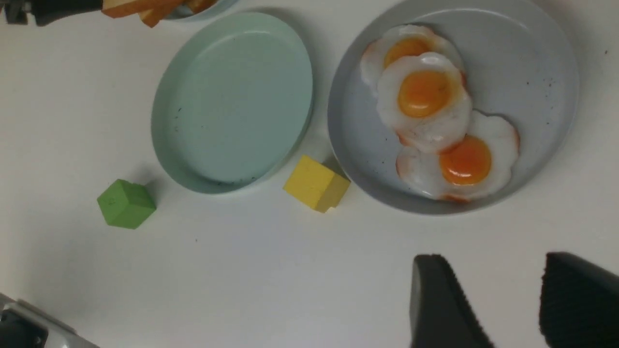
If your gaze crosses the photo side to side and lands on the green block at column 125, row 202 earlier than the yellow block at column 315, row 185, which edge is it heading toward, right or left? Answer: right
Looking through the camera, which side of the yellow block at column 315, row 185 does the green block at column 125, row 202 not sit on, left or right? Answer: right
